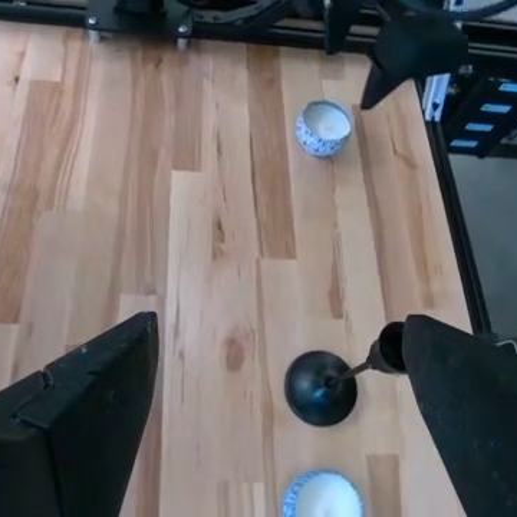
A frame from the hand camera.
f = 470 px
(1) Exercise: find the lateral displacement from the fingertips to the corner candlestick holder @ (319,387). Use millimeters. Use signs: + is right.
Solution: 59
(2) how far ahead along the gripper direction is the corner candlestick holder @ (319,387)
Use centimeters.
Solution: 25.8
